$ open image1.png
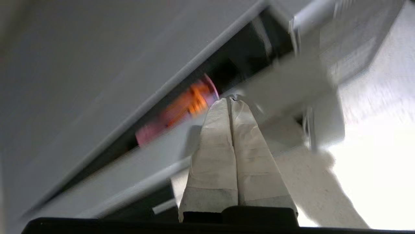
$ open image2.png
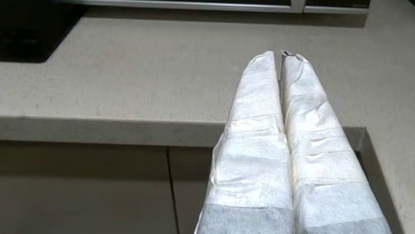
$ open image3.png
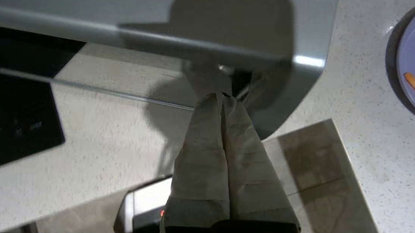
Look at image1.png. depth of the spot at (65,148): 8.9 inches
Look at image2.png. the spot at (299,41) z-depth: 19.0 inches
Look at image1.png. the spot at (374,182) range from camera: 12.1 inches
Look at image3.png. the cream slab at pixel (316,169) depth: 14.4 inches
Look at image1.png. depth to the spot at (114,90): 7.8 inches
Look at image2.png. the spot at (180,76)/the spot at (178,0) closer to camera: the spot at (180,76)
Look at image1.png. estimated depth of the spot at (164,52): 6.7 inches
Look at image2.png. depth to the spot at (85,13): 22.7 inches
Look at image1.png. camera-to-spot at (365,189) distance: 12.3 inches
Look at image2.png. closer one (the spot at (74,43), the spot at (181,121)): the spot at (181,121)
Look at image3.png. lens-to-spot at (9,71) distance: 15.3 inches
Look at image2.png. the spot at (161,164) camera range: 17.9 inches
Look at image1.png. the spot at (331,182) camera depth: 13.2 inches
